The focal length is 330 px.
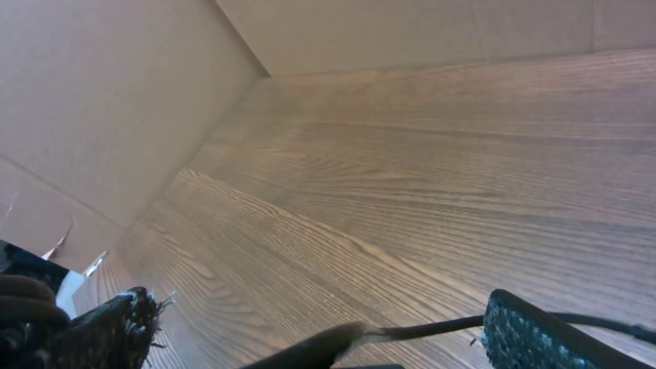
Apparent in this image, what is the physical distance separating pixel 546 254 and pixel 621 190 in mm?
100

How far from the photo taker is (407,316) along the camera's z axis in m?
0.367

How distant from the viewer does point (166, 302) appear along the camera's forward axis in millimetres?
609

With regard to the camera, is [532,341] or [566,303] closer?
[532,341]

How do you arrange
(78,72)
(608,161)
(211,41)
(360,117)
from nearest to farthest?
(608,161), (360,117), (78,72), (211,41)

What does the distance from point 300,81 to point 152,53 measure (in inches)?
15.30

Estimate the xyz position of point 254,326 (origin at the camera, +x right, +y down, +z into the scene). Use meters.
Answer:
(-0.100, 0.204, 0.470)

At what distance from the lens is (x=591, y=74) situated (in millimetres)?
434

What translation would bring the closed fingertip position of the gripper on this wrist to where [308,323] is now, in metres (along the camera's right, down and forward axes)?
(-0.022, 0.146, 0.333)

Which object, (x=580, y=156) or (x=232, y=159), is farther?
(x=232, y=159)

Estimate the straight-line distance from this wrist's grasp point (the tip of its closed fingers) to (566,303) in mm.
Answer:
310

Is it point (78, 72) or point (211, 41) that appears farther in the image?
point (211, 41)

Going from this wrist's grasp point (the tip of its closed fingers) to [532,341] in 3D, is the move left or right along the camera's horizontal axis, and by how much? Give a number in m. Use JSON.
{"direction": "right", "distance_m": 0.048}

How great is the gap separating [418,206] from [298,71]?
2.033 feet

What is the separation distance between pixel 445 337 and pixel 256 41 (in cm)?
86.8

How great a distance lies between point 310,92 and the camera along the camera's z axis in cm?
82.7

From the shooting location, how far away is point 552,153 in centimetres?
39.5

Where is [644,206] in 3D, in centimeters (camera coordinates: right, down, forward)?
(30.3, 2.3, 31.4)

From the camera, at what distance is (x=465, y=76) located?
1.843 feet

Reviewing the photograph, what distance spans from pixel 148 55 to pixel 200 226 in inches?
18.91

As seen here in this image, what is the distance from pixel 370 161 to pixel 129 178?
685 millimetres

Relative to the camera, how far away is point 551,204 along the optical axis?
359 mm

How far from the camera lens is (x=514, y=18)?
1.577 ft

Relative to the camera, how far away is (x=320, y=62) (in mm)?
834

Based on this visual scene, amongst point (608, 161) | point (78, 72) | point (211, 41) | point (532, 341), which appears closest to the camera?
point (532, 341)

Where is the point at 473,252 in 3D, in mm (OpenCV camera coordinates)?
(166, 79, 373)

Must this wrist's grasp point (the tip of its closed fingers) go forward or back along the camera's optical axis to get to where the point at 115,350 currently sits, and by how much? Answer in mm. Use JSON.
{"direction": "back", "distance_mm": 18}
